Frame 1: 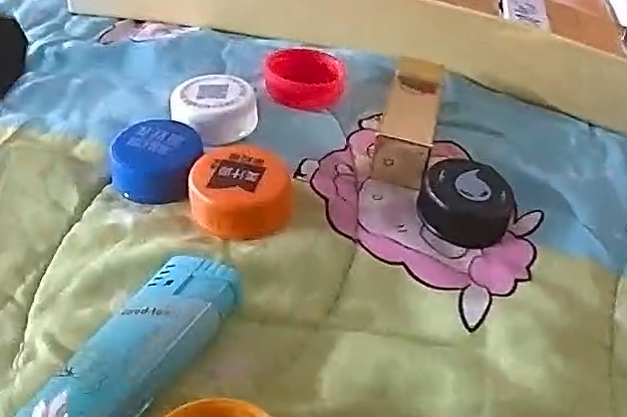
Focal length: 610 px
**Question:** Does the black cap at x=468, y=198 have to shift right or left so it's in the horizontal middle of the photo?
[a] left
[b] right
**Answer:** [a]

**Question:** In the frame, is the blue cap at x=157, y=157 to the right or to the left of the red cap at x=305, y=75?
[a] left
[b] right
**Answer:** [a]

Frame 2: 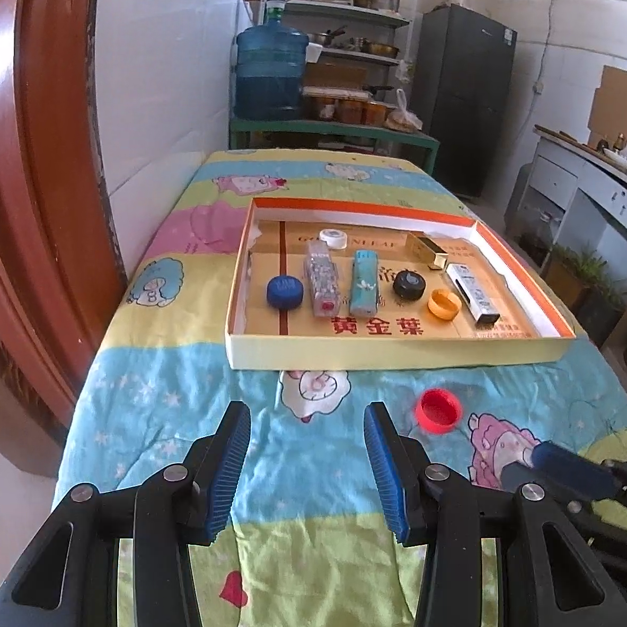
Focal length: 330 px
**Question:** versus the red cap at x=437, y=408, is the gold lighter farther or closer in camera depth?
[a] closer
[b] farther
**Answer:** [b]

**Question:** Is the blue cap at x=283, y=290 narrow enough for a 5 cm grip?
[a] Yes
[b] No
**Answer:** [a]

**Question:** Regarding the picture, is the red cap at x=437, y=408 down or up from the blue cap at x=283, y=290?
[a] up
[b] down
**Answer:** [b]

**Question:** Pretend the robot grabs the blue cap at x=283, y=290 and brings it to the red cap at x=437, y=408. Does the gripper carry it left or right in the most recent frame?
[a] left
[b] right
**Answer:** [b]

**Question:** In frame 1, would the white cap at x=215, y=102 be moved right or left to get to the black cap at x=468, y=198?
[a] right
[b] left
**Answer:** [a]

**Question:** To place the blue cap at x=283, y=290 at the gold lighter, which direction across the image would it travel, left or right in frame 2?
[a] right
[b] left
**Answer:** [a]

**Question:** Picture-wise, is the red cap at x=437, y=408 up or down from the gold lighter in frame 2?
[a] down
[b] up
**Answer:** [a]

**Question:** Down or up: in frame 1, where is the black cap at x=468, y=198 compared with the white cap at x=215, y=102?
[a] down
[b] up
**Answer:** [a]

